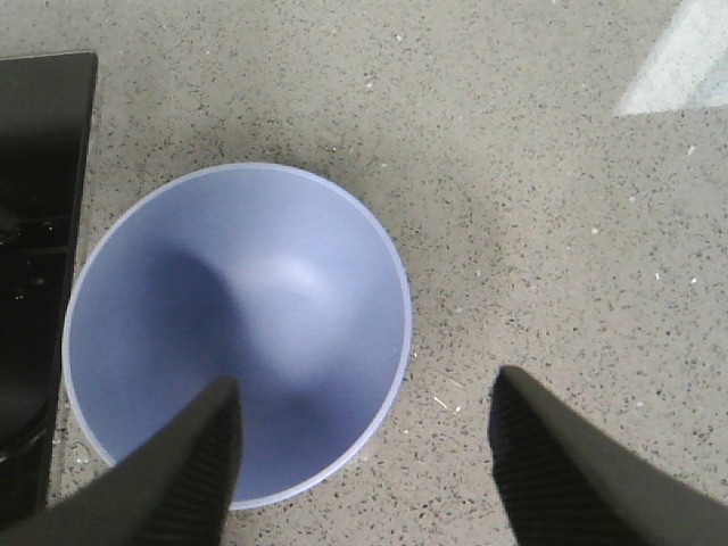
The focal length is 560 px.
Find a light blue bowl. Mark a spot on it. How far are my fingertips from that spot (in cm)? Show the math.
Where the fingertips would meet: pixel (371, 412), depth ≈ 11.7 cm
Light blue bowl: pixel (248, 272), depth ≈ 30.7 cm
Forward = object depth − fingertip depth = 30.7 − 11.7 = 19.0 cm
Right of the fingertips ≈ -6.7 cm
Down from the fingertips ≈ -2.6 cm
Total distance = √(forward² + right² + down²) = √(19.0² + (-6.7)² + (-2.6)²) = 20.3 cm
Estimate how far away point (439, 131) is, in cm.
34.4
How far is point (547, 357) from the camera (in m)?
0.295
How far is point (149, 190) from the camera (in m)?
0.343
